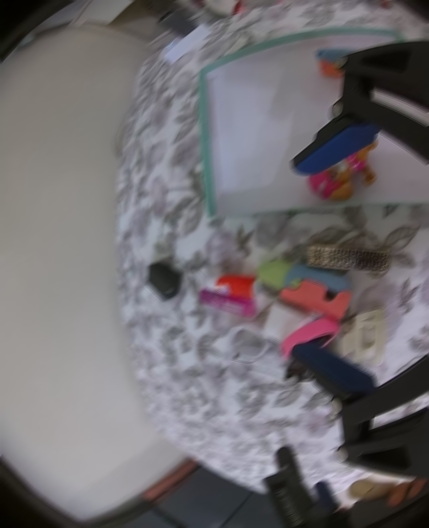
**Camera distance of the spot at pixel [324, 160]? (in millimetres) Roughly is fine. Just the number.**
88

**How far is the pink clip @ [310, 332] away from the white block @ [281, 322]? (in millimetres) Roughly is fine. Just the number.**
37

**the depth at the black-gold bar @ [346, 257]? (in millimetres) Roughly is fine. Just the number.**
173

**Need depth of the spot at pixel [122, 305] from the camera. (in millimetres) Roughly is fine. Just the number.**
454

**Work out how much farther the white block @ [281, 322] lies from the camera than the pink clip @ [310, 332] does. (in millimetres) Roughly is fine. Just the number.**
29

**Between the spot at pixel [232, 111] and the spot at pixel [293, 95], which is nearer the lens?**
spot at pixel [293, 95]

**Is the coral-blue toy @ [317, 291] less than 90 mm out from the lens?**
No

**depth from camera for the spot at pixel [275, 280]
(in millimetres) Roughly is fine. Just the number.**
218

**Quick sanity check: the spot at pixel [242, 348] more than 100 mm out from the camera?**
Yes

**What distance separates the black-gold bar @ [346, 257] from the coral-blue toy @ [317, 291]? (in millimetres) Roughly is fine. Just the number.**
45

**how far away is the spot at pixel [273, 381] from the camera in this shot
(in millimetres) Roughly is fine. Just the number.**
255

